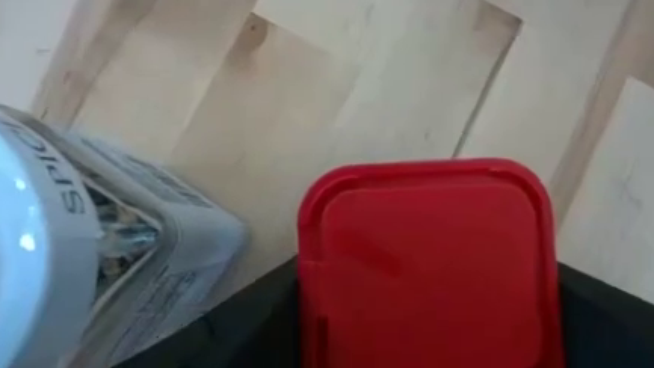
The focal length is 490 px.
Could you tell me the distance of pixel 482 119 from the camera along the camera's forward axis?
0.169 metres

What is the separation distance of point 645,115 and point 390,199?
135 millimetres

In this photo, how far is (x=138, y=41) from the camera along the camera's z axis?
177 mm

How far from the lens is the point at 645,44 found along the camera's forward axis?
0.170 meters

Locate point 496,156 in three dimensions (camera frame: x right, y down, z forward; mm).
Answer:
(60, -10, 167)

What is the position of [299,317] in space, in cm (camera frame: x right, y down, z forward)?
(-0.5, 2.5, 9.1)

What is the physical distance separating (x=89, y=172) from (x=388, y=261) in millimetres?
50

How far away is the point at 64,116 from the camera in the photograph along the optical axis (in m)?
0.175

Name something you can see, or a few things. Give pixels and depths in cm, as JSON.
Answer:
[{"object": "red lid", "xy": [431, 291], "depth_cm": 8.5}]

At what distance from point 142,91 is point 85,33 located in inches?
1.12

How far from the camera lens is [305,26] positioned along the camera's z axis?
0.175 metres

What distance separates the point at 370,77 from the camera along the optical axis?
0.565 ft

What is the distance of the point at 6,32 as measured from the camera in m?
0.178

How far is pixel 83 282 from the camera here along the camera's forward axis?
0.225 feet

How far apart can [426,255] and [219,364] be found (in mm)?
40

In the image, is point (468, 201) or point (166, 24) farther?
point (166, 24)

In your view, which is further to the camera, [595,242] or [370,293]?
[595,242]
